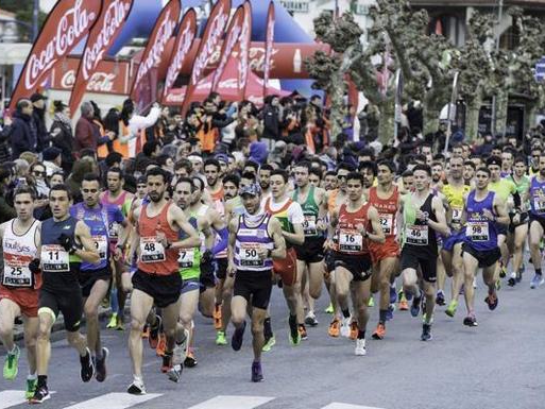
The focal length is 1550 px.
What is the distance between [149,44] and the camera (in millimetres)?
25546

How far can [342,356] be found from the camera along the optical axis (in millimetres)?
15761

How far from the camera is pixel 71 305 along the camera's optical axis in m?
13.2

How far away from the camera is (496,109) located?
52759mm

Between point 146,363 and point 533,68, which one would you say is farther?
point 533,68

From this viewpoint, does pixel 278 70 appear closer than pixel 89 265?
No

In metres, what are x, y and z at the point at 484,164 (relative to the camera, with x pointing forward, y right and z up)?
(20.00, 2.74, 0.52)

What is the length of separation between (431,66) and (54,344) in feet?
78.8

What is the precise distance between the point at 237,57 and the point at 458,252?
15.3m

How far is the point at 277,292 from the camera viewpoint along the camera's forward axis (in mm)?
22219

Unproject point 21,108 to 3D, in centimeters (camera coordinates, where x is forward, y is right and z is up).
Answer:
(2045, -329, 126)

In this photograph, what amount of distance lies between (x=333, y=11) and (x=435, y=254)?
45624 mm

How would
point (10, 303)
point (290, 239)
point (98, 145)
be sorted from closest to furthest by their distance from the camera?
1. point (10, 303)
2. point (290, 239)
3. point (98, 145)

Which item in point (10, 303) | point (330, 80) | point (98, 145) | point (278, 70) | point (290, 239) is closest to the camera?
point (10, 303)

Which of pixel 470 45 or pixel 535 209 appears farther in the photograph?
pixel 470 45

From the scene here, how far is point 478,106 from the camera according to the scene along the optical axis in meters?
48.5

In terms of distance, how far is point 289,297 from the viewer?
645 inches

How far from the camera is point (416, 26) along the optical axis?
3823 cm

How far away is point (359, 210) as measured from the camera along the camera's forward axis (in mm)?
16244

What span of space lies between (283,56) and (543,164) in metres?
18.6

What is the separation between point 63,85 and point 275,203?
42.0 ft

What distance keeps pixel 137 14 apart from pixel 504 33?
124 ft

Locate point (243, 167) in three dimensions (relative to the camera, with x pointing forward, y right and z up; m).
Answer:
(20.88, -0.39, 0.50)
